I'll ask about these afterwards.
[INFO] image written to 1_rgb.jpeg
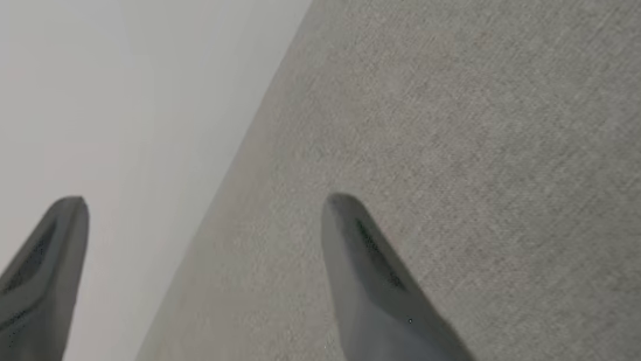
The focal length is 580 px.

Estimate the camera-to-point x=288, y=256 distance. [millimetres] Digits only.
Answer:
324
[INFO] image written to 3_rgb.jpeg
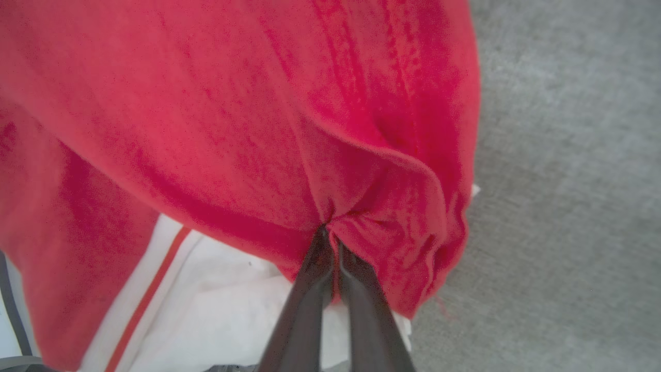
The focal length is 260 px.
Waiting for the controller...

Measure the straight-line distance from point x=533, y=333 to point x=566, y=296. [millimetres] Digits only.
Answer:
16
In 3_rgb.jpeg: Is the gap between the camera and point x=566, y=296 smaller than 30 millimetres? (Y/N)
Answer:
N.
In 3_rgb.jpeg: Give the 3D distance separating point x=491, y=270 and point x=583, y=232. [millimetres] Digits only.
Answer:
24
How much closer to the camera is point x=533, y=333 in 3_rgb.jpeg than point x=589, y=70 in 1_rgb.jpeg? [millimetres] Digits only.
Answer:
113
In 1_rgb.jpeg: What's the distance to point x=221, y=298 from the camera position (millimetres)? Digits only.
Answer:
402
